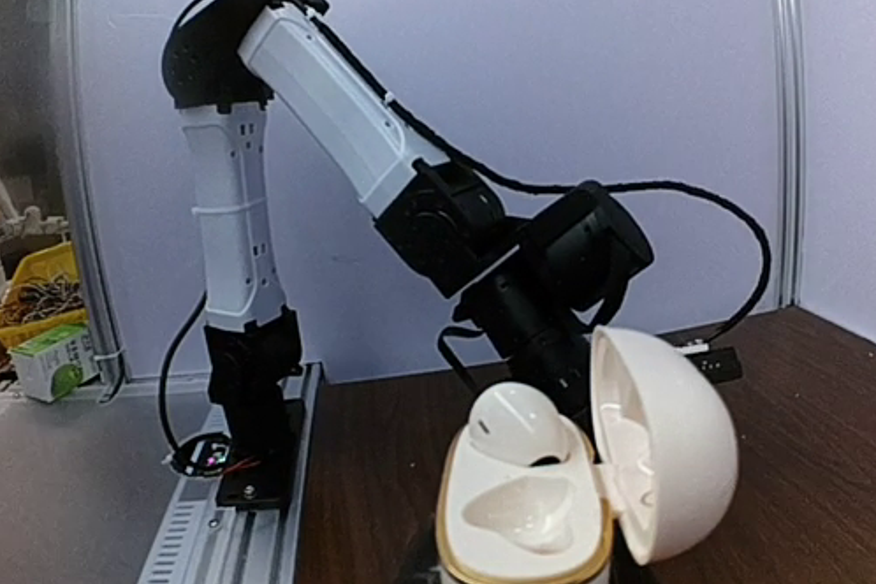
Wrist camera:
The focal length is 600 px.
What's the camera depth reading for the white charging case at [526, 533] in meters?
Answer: 0.07
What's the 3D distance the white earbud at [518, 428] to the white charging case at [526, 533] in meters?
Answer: 0.02
